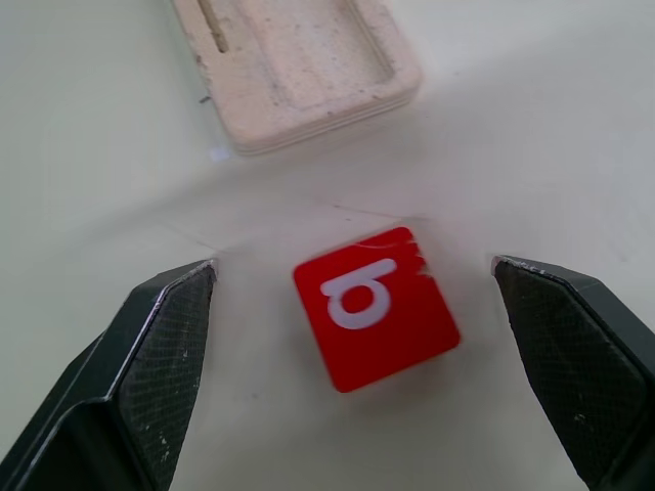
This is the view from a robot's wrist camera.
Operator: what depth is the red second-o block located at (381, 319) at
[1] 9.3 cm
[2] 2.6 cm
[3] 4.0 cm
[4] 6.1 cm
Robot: [1]
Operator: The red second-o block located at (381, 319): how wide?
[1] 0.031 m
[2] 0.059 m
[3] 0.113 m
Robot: [1]
